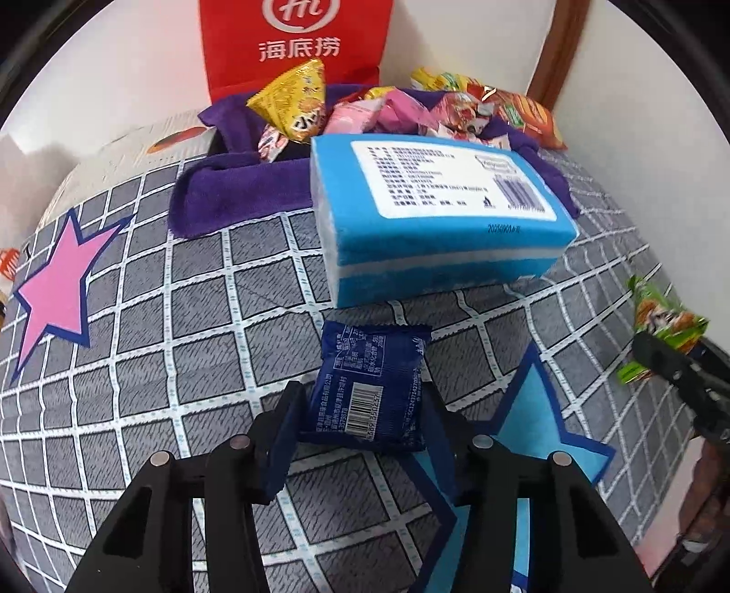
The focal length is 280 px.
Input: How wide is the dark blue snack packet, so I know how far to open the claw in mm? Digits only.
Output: 46
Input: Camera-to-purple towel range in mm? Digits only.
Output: 151
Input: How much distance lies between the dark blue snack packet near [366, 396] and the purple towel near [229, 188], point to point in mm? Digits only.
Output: 148
